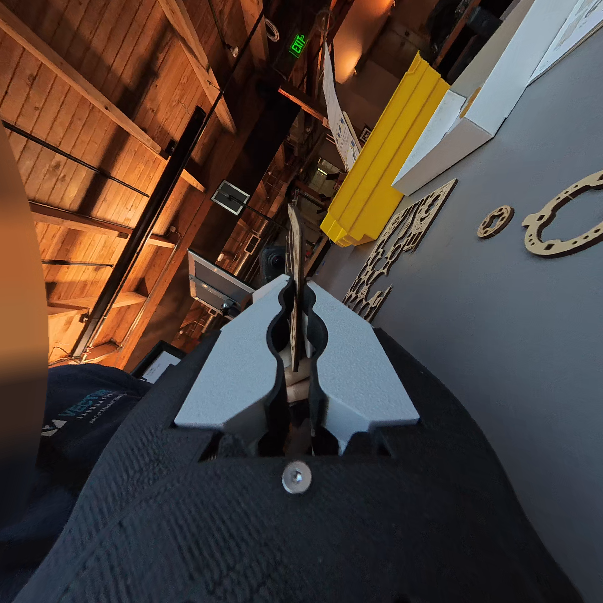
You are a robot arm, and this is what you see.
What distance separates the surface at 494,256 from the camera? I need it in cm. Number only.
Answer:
14.5
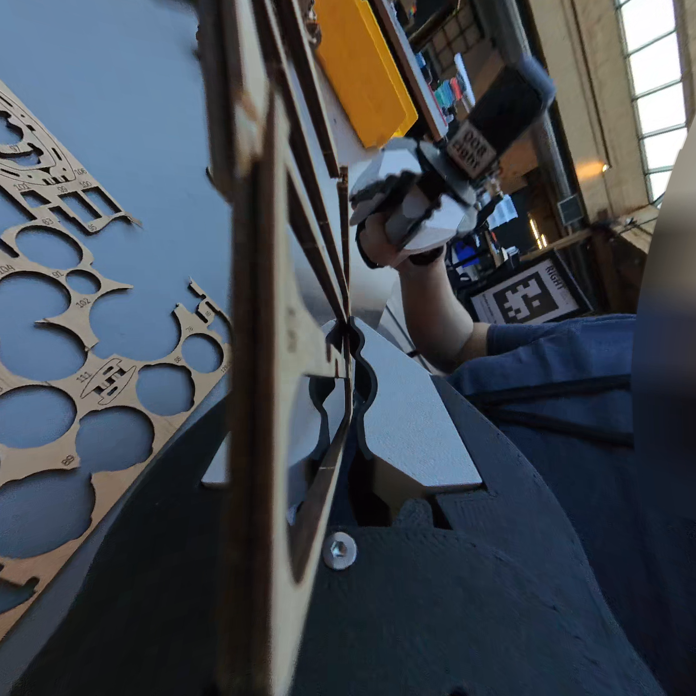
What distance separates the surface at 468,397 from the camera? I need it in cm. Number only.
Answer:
33.9
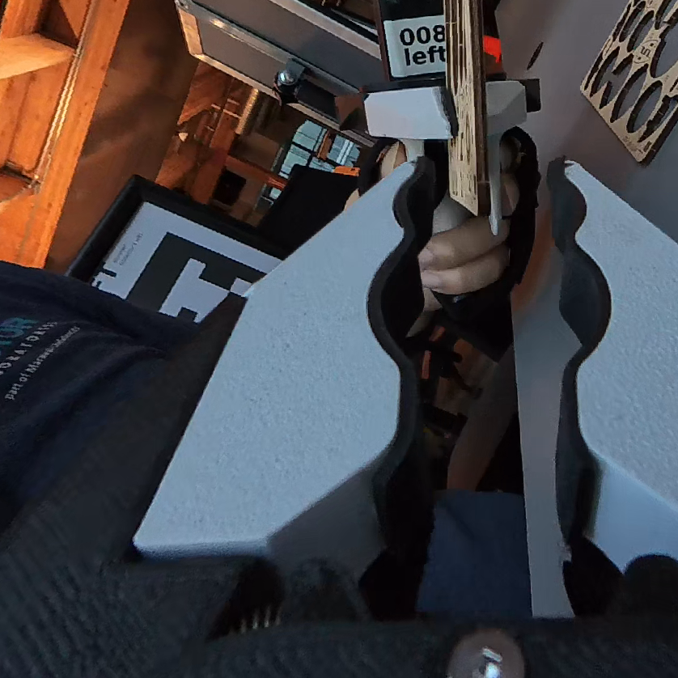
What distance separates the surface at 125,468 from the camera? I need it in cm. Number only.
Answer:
8.2
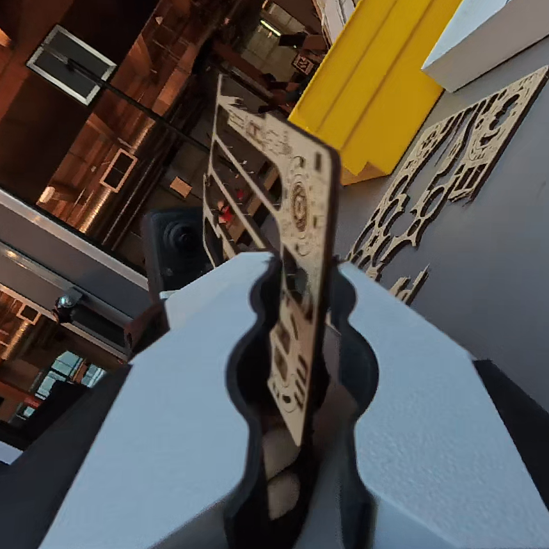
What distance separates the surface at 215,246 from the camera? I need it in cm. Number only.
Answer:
28.4
